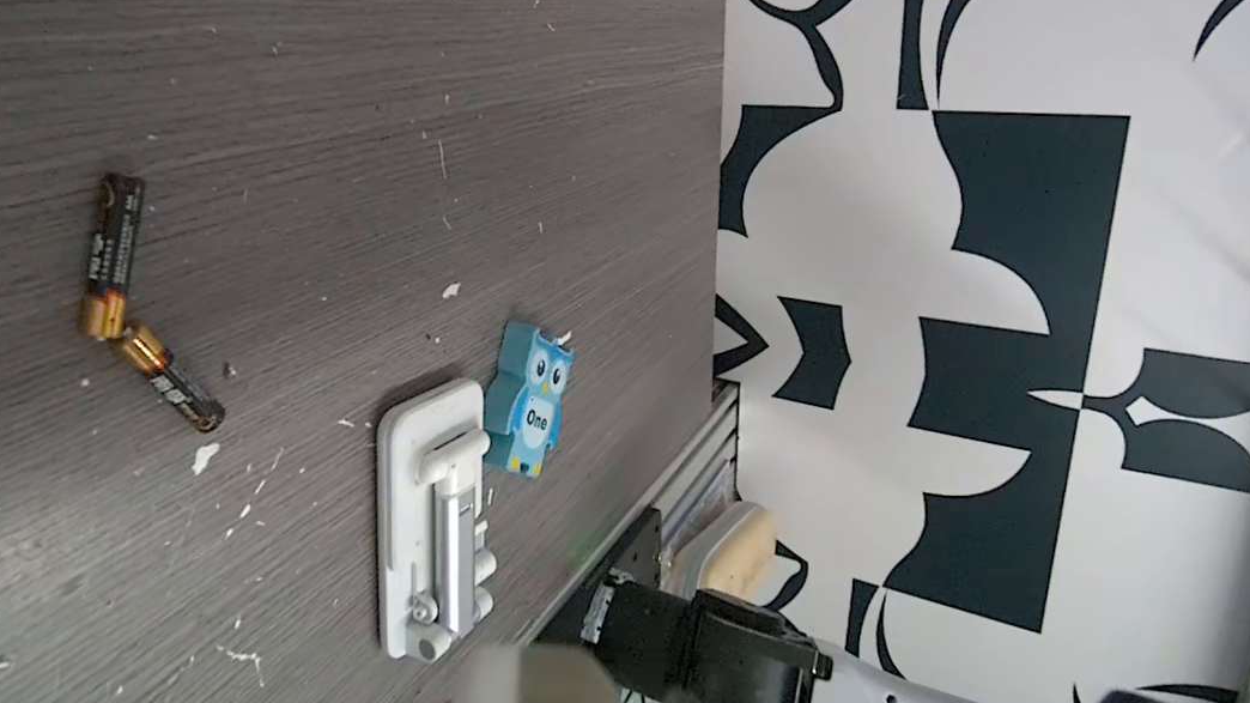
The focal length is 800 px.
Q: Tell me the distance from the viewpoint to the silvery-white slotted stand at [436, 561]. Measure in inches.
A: Its depth is about 14.4 inches.
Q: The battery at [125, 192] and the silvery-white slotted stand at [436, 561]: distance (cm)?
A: Straight line: 21.0 centimetres.
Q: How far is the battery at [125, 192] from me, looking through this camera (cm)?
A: The battery at [125, 192] sits about 22.4 centimetres away.
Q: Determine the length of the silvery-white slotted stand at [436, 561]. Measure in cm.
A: 11.2 centimetres, roughly.
